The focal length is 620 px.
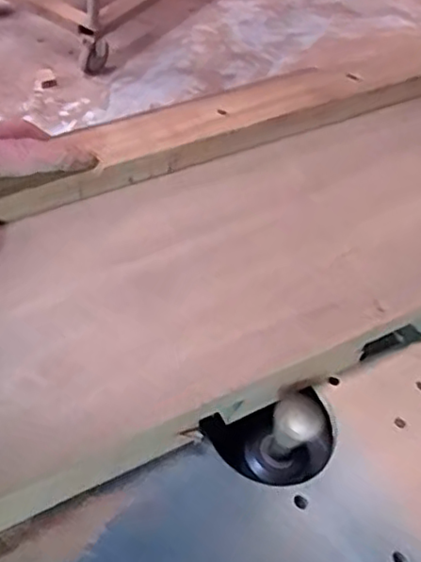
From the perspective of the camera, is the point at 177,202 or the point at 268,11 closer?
the point at 177,202

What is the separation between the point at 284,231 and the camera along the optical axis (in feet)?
1.361

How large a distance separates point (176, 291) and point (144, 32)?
181.8 cm

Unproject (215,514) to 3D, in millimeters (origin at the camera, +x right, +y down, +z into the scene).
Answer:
(1, 126, 352)

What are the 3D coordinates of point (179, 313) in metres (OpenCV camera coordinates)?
(-0.019, 0.018, 0.361)

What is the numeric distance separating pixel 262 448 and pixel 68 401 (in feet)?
0.448

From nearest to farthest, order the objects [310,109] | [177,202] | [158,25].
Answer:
[177,202] → [310,109] → [158,25]

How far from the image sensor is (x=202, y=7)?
2108 millimetres

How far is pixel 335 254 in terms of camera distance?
407 millimetres

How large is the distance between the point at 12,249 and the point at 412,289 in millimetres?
245

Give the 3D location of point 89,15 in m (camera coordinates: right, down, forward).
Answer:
(-0.340, -0.743, 1.658)

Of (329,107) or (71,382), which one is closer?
(71,382)

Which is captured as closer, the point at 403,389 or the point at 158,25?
the point at 403,389

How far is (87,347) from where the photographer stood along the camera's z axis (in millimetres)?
339

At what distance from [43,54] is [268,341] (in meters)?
1.763

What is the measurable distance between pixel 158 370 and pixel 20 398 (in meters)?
0.074

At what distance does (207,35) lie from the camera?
6.623ft

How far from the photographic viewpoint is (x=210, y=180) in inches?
16.82

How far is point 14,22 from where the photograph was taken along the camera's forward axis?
1869 mm

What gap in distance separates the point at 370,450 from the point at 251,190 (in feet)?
0.586

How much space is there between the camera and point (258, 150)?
17.68 inches

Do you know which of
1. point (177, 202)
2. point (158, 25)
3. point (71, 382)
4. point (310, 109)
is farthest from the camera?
point (158, 25)

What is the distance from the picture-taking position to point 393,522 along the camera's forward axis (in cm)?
36.5
